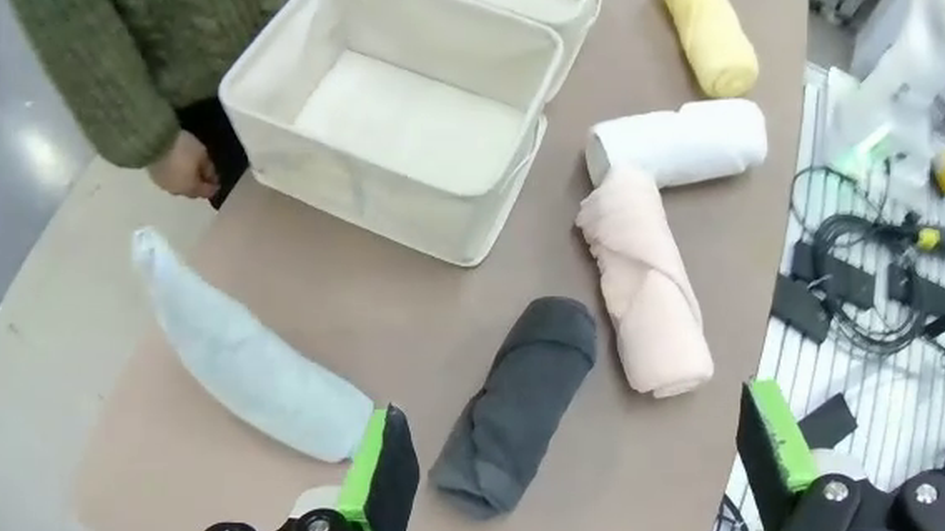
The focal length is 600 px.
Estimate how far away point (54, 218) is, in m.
1.481
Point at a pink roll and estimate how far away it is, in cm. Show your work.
Location: (653, 305)
Endpoints: (608, 176), (680, 394)
Span in pixels = sqrt((680 - 608)^2 + (394 - 176)^2) = 230 px
Real span ≈ 22.1 cm
Distance from the camera = focal length * real span / span in pixels = 600 * 22.1 / 230 = 57.7 cm
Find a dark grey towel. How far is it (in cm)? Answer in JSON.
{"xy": [486, 466], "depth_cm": 45.2}
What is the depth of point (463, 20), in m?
0.610
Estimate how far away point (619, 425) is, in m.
0.556
